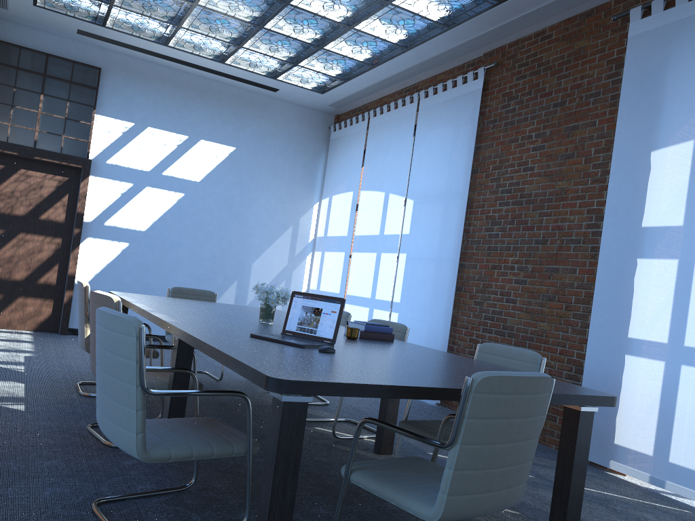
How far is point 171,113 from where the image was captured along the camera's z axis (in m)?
8.81

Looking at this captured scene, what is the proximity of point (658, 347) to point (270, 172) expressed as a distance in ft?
21.7

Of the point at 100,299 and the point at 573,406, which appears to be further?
the point at 100,299

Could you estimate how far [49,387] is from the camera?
5022 millimetres

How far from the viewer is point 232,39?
7421mm

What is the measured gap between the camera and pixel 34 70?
791 centimetres

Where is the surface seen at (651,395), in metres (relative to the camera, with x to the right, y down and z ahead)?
(2.26, 0.82, 4.46)

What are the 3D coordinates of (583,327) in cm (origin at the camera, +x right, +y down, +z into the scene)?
(203, 37, 516)

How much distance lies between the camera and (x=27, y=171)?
8.03 metres

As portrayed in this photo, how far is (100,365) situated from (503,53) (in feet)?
18.2

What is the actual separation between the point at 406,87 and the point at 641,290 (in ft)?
15.6

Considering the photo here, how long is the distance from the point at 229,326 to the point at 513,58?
4467mm

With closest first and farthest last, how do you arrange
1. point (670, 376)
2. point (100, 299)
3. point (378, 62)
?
point (100, 299)
point (670, 376)
point (378, 62)

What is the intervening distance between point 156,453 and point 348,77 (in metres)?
6.82

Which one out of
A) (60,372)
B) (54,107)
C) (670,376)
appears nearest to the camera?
(670,376)

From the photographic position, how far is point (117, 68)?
843 cm

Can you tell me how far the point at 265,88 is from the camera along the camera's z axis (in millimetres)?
9988

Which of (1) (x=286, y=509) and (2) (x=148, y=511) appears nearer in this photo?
(1) (x=286, y=509)

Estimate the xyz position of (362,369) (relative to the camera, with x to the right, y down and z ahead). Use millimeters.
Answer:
(66, 366, 2590)

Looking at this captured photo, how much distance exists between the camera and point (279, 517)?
2.15 m

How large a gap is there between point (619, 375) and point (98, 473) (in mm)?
3784

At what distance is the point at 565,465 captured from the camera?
2.90 meters

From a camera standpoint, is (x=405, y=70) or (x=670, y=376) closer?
(x=670, y=376)
